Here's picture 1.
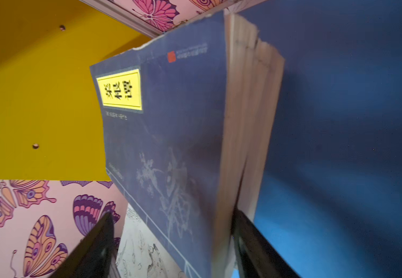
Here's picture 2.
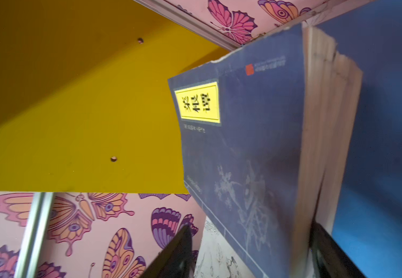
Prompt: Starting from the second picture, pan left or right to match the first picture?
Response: Right.

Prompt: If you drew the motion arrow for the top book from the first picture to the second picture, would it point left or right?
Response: Right.

